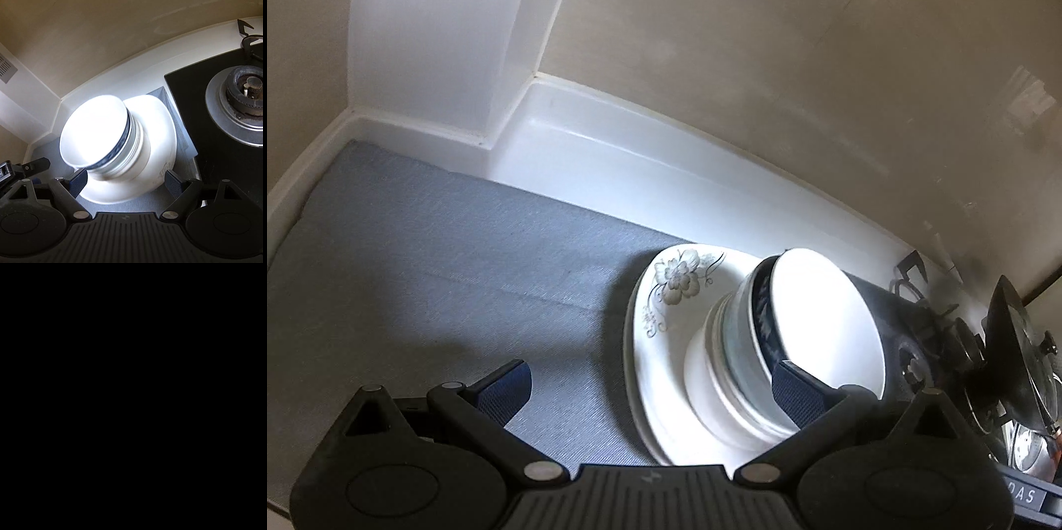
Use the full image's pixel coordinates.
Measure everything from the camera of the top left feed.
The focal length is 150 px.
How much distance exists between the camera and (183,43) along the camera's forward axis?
0.372 meters

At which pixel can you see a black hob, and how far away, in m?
(228,165), 0.186 m

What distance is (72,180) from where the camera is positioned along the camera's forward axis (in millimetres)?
100

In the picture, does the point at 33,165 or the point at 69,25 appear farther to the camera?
the point at 69,25

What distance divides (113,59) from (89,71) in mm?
88

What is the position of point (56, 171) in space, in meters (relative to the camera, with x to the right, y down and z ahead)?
(-0.215, 0.113, 0.382)

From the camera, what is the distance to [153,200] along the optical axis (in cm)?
22.0

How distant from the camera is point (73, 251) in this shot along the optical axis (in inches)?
1.33

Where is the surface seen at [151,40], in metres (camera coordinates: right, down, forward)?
(0.060, -0.266, 0.381)

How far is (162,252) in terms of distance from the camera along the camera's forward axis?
0.118 feet

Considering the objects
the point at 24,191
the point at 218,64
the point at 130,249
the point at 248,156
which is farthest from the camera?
the point at 218,64

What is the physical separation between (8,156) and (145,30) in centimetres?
58.5

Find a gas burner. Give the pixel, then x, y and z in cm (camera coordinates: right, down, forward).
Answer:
(249, 101), at (18.8, -5.0, 18.2)

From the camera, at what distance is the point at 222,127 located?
0.221 meters

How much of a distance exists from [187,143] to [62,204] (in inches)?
8.50

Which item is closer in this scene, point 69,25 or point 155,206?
point 155,206

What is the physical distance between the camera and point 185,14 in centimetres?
31.2

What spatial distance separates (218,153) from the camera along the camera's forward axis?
205 mm

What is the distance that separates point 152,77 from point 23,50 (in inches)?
16.53
